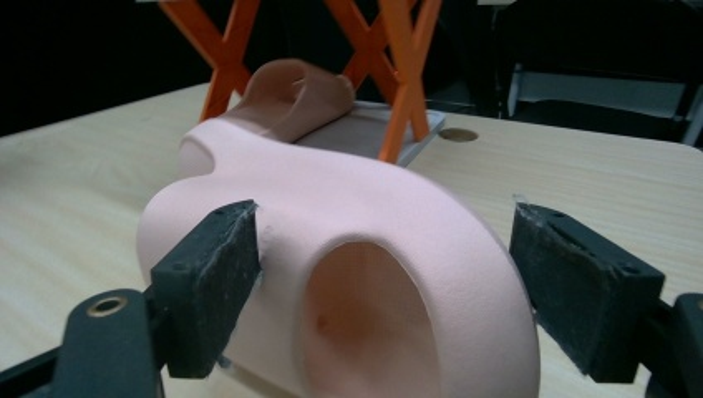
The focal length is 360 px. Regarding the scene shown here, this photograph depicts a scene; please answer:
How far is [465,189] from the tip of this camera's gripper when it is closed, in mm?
240

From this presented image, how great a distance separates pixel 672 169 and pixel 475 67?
1.939 meters

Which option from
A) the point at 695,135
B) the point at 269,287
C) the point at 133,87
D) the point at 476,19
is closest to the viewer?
the point at 269,287

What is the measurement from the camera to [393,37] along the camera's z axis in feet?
0.921

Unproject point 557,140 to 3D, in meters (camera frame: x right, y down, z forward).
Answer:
(0.248, -0.070, 0.430)

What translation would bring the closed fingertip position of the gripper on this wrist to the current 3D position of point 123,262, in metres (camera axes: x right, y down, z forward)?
(-0.171, 0.039, 0.144)

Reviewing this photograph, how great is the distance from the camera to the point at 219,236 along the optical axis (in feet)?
0.246

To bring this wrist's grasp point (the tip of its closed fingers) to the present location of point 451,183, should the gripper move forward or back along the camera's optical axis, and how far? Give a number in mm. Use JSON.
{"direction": "forward", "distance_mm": 232}

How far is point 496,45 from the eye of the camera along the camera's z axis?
100.0cm

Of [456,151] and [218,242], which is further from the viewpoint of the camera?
[456,151]

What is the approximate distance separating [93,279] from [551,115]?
1217 mm

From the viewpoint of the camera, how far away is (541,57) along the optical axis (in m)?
0.950

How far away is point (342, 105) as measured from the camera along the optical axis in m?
0.485

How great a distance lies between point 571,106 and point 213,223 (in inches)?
53.56

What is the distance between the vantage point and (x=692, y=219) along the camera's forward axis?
282 millimetres

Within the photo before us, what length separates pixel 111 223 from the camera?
30.1 centimetres

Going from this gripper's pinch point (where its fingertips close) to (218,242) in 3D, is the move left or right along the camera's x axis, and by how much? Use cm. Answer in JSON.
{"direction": "left", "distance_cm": 3.6}

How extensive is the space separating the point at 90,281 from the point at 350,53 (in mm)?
1720

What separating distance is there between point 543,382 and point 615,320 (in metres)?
0.132

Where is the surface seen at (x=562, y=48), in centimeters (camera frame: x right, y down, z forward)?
(53.4, -37.7, 90.1)

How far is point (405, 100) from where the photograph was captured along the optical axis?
33.0cm

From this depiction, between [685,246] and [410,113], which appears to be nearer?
[685,246]

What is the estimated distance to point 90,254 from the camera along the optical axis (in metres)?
0.266

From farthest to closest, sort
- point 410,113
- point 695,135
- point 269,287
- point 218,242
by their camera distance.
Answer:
1. point 695,135
2. point 410,113
3. point 269,287
4. point 218,242

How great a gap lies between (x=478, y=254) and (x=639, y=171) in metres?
0.373

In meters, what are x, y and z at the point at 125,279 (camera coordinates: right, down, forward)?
(-0.152, 0.054, 0.241)

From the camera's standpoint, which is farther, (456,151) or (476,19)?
(476,19)
